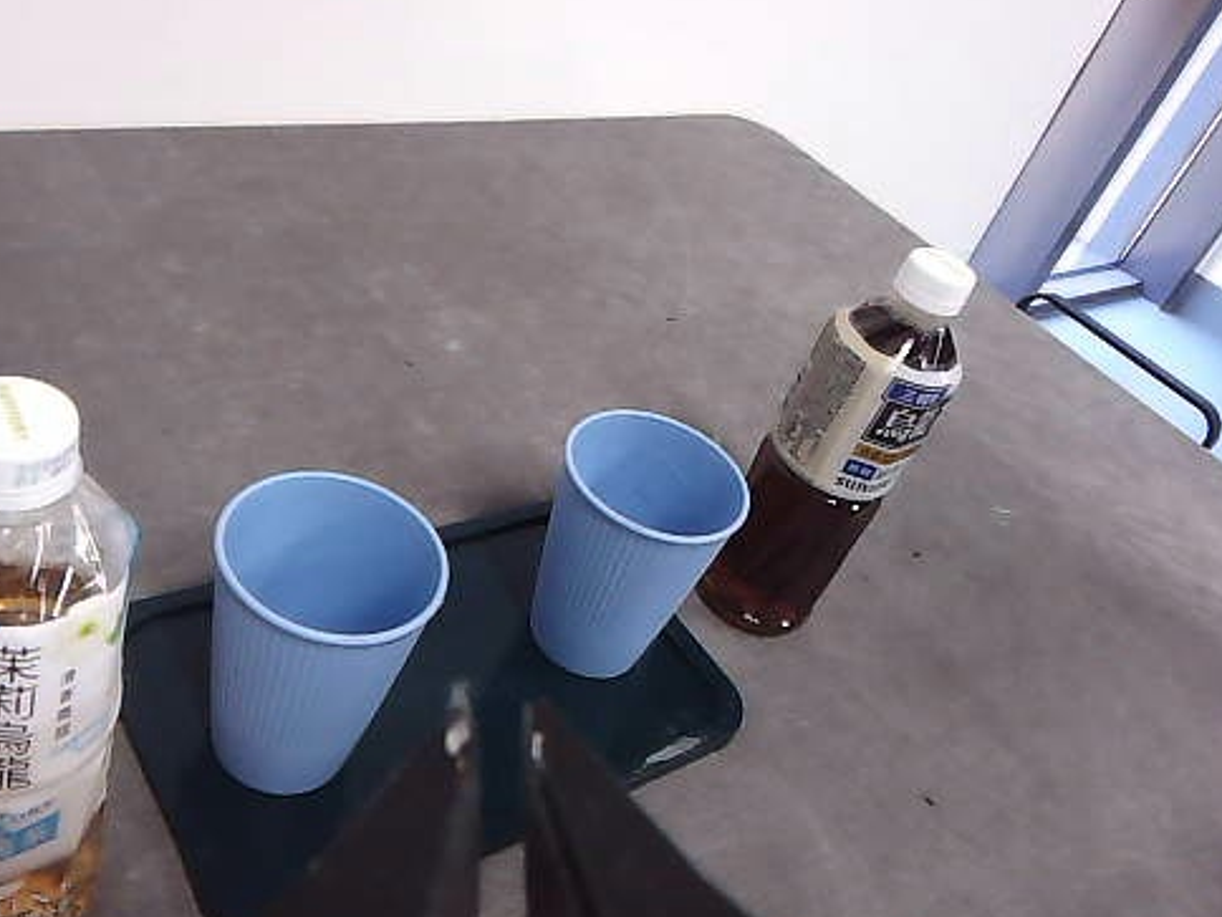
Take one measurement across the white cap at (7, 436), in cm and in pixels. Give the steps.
True size: about 3.1 cm
Opposite edges: (7, 377), (7, 509)
Size in pixels = 509 - 377 = 132 px
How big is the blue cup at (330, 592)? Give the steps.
True size: about 12.1 cm
Opposite edges: (324, 781), (334, 473)
Size in pixels = sqrt((334 - 324)^2 + (781 - 473)^2) = 308 px
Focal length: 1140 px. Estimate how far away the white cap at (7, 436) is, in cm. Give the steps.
Depth = focal length * true size / size in pixels = 1140 * 3.1 / 132 = 26.8 cm
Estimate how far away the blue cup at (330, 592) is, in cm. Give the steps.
Depth = focal length * true size / size in pixels = 1140 * 12.1 / 308 = 44.8 cm
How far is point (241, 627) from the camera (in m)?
0.389
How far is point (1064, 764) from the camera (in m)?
0.599
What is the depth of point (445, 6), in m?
0.908
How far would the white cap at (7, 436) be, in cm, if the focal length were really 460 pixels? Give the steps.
Depth = focal length * true size / size in pixels = 460 * 3.1 / 132 = 10.8 cm
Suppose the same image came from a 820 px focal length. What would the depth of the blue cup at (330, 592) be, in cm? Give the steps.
Depth = focal length * true size / size in pixels = 820 * 12.1 / 308 = 32.2 cm
